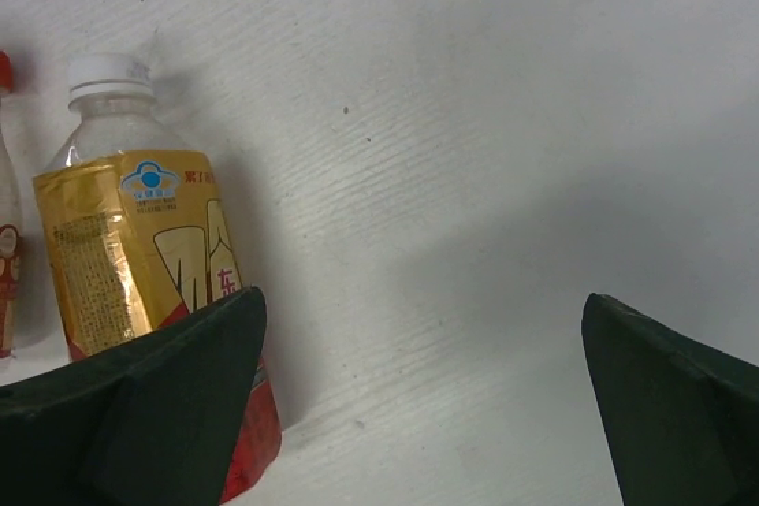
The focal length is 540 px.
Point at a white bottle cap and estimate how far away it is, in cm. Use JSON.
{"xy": [96, 73], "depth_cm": 20.3}
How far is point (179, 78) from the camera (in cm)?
24.7
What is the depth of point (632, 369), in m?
0.113
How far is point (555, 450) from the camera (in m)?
0.248
